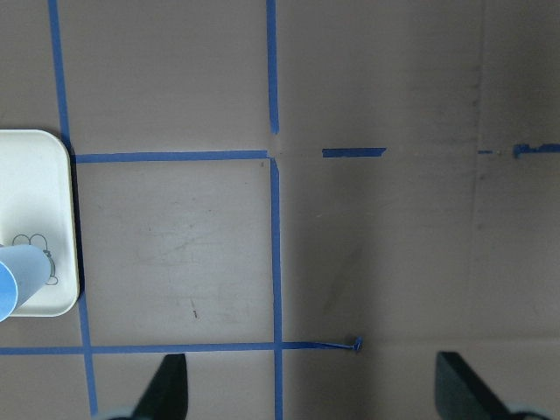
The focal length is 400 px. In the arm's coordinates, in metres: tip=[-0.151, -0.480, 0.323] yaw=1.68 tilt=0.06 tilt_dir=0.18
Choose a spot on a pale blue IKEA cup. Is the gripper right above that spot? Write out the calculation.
Pale blue IKEA cup: at (24, 264)
Where the gripper would land: (291, 215)
Offset right in the picture: about -0.288 m
Offset up in the picture: about -0.041 m
Picture right, in the arm's axes = (cos(yaw), sin(yaw)) = (cos(1.68), sin(1.68)) = (-0.109, 0.994)
Picture up, in the arm's axes = (-sin(yaw), cos(yaw)) = (-0.994, -0.109)
Move = offset right * picture right + offset up * picture up = -0.288 * (-0.109, 0.994) + (-0.041) * (-0.994, -0.109) = (0.072, -0.282) m
New position = tip + move = (-0.151, -0.480) + (0.072, -0.282) = (-0.079, -0.762) m
Length of the move = sqrt(0.072^2 + (-0.282)^2) = 0.291 m
Lined up (within 0.02 m)? 0.291 >= 0.02, so no
